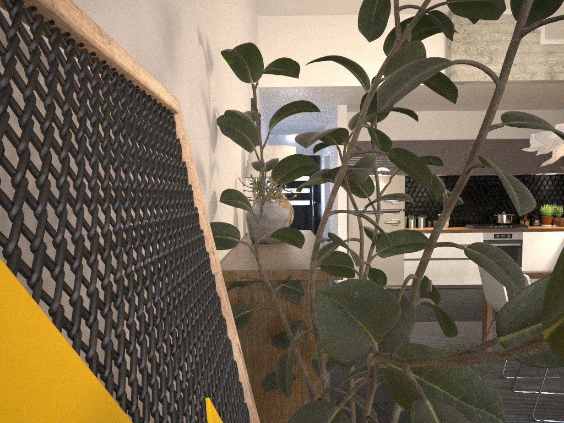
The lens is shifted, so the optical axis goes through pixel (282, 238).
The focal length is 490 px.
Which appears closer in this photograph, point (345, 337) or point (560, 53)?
point (345, 337)

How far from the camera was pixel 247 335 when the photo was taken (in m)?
1.77

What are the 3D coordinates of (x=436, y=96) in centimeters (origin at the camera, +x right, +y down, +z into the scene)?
(207, -190, 652)

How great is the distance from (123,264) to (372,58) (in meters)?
5.92

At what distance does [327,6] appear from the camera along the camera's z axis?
5.51 m

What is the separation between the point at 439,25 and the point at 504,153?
272 inches

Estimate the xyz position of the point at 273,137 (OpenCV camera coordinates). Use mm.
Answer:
(-183, -2154, 10467)

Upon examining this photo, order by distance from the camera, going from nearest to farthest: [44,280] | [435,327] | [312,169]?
[44,280], [312,169], [435,327]

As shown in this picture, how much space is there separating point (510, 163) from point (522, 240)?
1191 mm

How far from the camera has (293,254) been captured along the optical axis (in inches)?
84.6

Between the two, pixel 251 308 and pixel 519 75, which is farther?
pixel 519 75

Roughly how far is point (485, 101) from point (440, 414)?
284 inches

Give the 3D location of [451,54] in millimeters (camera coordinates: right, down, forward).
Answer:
(1967, -2131, 5647)

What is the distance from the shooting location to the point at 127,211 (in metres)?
0.48

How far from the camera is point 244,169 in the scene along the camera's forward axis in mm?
3328

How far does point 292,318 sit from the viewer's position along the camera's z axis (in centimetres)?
176

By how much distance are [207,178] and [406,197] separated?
68 centimetres

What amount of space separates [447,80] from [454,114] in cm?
710

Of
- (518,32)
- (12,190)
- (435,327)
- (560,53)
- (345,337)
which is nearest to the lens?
(12,190)

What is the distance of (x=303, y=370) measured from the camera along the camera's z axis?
1424 millimetres

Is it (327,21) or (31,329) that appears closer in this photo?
(31,329)

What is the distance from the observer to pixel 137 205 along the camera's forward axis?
0.52m

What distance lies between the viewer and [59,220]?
0.33 metres
